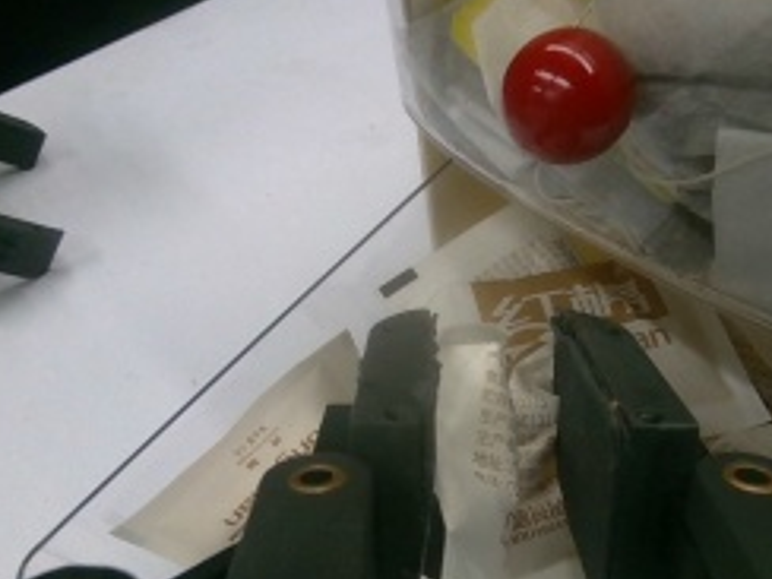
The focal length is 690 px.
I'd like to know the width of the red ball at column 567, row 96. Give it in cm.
1.6 cm.
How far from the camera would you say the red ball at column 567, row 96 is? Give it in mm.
86 mm.
